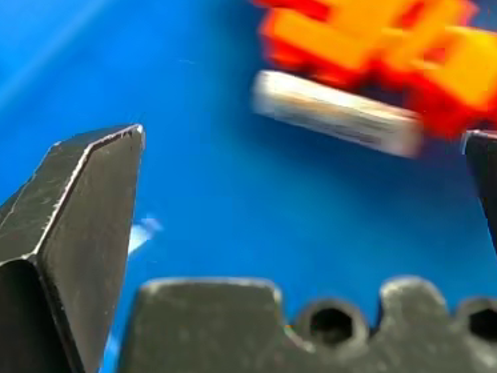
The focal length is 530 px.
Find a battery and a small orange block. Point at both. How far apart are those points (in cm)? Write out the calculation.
Battery: at (296, 100), depth ≈ 14.5 cm
Small orange block: at (459, 89), depth ≈ 12.8 cm
Offset across the image ≈ 3.9 cm
Depth offset = 14.5 - 12.8 = 1.7 cm
Straight-line distance = √(offset across the image² + depth offset²) = √(3.9² + 1.7²) = 4.3 cm
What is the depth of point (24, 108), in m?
0.164
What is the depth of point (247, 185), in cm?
15.3
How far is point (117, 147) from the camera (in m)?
0.086
